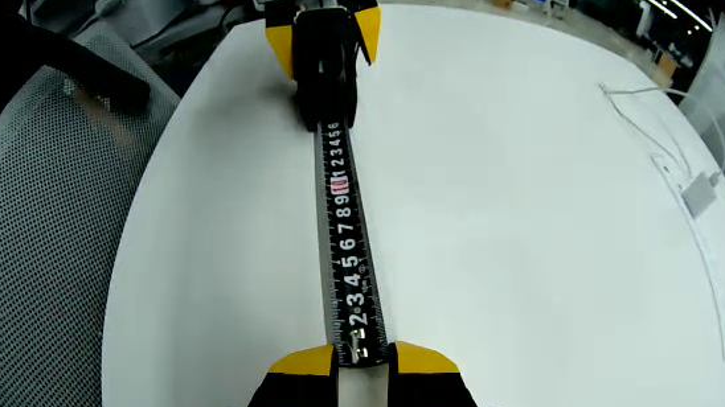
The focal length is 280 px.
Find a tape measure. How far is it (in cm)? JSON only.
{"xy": [359, 338], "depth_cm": 11.7}
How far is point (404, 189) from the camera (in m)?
0.175
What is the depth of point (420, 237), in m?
0.157
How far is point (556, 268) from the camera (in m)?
0.142
